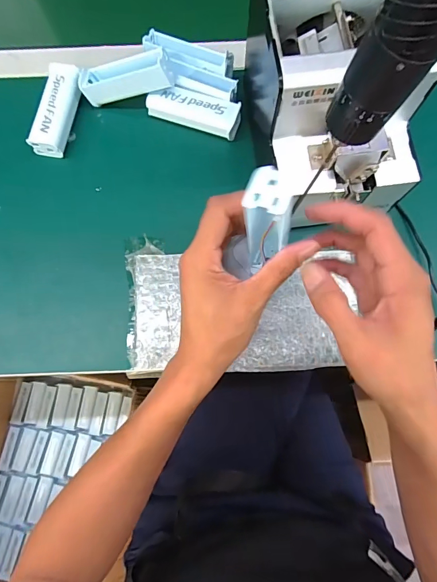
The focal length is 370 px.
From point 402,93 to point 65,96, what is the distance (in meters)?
0.361

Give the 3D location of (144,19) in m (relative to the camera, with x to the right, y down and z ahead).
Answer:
(-0.464, -1.715, 2.305)

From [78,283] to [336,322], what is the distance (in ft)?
0.913

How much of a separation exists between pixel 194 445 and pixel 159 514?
10.6 cm

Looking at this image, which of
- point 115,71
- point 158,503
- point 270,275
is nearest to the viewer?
point 270,275

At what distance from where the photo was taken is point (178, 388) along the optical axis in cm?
29.6

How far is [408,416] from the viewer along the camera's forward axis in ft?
0.783

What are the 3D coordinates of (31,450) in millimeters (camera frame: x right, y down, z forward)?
(-455, 389, 890)

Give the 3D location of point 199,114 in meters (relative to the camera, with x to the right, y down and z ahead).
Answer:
(-0.021, -0.193, 0.399)

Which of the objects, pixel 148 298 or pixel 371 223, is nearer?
pixel 371 223

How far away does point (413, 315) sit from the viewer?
23.3cm

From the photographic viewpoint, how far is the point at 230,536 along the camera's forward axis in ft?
1.191

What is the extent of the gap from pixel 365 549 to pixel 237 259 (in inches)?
12.28

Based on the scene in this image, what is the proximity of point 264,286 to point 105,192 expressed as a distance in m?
0.245

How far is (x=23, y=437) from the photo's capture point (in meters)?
0.894

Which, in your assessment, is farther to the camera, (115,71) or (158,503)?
(158,503)

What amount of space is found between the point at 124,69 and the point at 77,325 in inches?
11.44

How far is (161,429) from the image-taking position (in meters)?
0.297

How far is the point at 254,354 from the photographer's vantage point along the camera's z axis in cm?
35.5

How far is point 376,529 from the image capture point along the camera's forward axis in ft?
1.382

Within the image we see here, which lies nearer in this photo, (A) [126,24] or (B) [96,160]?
(B) [96,160]

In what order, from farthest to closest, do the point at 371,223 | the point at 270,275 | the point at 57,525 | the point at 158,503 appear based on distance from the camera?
the point at 158,503, the point at 57,525, the point at 270,275, the point at 371,223

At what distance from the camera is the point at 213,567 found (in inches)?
12.59
